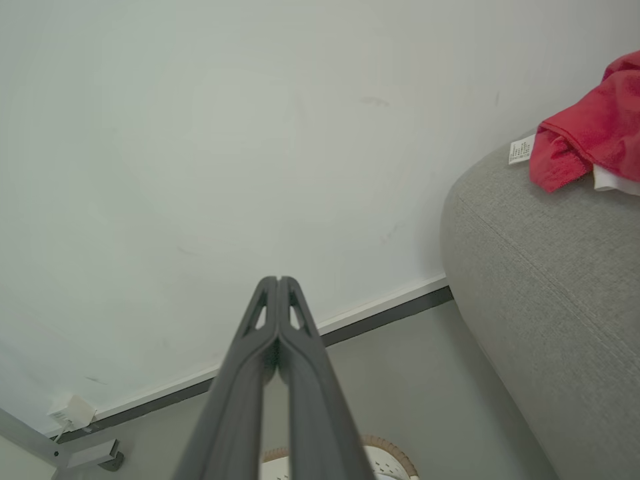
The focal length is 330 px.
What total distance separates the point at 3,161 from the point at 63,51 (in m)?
0.234

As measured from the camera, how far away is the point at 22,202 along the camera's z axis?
540 mm

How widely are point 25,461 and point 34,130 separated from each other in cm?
76.8

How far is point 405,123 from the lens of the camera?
0.541m

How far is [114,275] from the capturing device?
629 mm

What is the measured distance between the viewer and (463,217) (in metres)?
0.404

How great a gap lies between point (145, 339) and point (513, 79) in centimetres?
87.7

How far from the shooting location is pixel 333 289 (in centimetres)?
69.1

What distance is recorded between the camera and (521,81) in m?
0.526

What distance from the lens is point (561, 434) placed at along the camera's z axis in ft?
0.854

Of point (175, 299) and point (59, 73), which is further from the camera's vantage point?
point (175, 299)

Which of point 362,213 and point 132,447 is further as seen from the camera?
point 132,447

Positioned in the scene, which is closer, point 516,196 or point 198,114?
point 516,196

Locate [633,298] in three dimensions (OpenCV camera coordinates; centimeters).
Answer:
(20.0, 3.7, 21.8)

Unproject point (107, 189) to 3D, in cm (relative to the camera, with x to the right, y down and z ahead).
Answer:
(-38.1, -9.2, 54.5)

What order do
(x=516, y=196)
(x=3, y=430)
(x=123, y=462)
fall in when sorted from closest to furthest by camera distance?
(x=516, y=196), (x=3, y=430), (x=123, y=462)

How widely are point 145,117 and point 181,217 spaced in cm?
17.7

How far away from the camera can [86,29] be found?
43.6cm

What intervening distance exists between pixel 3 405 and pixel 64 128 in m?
0.926

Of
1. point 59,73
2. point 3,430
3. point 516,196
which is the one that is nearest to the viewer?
point 516,196

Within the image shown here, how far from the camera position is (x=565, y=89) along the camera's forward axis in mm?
536

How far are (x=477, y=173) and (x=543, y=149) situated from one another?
10.2cm

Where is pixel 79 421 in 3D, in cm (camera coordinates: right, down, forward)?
(-67.7, 50.9, 78.6)
